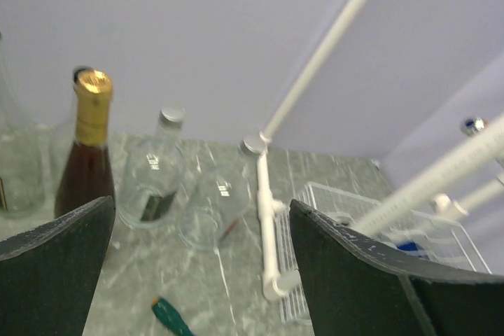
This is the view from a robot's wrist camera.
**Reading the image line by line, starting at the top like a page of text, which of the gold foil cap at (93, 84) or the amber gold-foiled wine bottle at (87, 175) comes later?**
the amber gold-foiled wine bottle

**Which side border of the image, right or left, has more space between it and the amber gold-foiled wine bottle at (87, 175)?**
right

